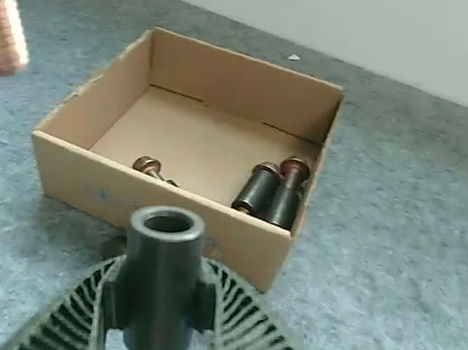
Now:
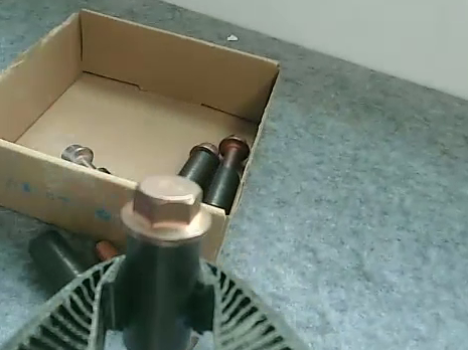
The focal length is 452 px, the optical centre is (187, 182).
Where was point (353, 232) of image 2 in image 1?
[411, 262]
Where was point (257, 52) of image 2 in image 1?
[319, 74]
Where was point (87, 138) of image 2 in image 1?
[155, 149]
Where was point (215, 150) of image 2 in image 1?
[277, 170]
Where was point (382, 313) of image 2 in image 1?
[439, 346]
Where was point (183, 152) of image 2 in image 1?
[246, 170]
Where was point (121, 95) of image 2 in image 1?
[186, 109]
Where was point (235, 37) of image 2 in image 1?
[296, 57]
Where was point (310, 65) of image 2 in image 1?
[372, 89]
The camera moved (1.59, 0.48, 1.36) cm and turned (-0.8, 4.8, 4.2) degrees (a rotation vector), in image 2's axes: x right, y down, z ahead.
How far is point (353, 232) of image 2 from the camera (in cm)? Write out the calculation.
Same point in image 1: (411, 262)
Lens distortion: small
With the camera's turn undone = (411, 262) rotated by (0.8, -4.8, -4.2) degrees = (370, 238)
Shift in x = 370 - 353 = 17 px
Pixels from centre = 370 - 187 = 183 px
Depth = (focal length · move right - pixels from centre · move ahead) / shift = (452 · 1.59 - 183 · 1.36) / 17 = (718.68 - 248.88) / 17 = 469.8 / 17 = 27.6 cm
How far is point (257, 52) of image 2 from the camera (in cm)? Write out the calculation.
Same point in image 1: (319, 74)
Lens distortion: small
With the camera's turn undone = (319, 74) rotated by (0.8, -4.8, -4.2) degrees = (271, 62)
Shift in x = 271 - 257 = 14 px
Pixels from centre = 271 - 187 = 84 px
Depth = (focal length · move right - pixels from centre · move ahead) / shift = (452 · 1.59 - 84 · 1.36) / 14 = (718.68 - 114.24) / 14 = 604.44 / 14 = 43.2 cm
